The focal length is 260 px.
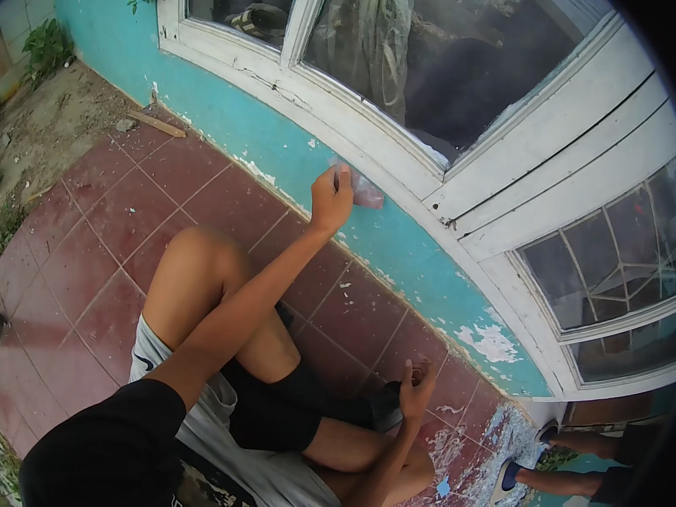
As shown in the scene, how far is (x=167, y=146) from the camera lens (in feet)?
1.801

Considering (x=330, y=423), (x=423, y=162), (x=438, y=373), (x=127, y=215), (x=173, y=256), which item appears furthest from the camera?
(x=438, y=373)

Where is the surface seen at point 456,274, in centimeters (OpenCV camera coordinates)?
(23.0, 3.9, 46.3)

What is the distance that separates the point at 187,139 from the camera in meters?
0.578

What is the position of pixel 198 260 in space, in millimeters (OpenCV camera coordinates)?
(-187, 9, 315)

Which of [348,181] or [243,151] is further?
[243,151]

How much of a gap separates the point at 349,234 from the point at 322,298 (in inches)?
6.24

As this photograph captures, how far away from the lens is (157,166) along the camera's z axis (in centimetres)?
52.6

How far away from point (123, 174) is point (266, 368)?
60.7 cm

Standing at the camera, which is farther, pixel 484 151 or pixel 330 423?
pixel 330 423

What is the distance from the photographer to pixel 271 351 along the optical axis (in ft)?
1.225

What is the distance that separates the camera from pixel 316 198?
40.3cm

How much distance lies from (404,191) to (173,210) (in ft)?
1.641

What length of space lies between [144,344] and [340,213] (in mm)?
355

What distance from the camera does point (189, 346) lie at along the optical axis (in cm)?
28.2

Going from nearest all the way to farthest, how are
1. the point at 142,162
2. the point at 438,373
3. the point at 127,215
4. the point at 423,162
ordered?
the point at 423,162
the point at 127,215
the point at 142,162
the point at 438,373

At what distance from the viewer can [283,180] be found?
565mm

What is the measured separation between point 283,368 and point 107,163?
0.702 m

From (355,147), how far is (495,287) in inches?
14.01

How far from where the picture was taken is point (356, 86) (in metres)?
0.352

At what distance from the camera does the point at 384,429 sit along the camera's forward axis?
0.442m

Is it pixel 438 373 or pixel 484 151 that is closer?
pixel 484 151

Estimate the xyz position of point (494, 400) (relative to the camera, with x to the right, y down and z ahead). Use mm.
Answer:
(590, 519, 702)
